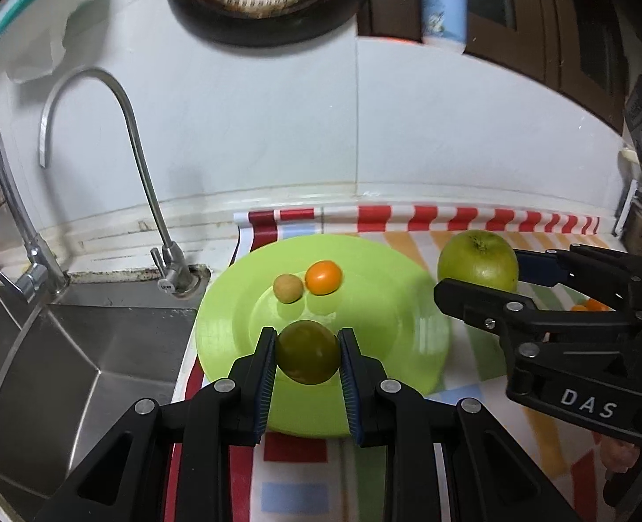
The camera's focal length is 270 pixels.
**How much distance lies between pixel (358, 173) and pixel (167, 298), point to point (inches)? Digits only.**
11.2

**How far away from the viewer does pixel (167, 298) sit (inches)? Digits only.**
11.3

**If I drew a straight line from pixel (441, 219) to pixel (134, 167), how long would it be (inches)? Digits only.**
17.2

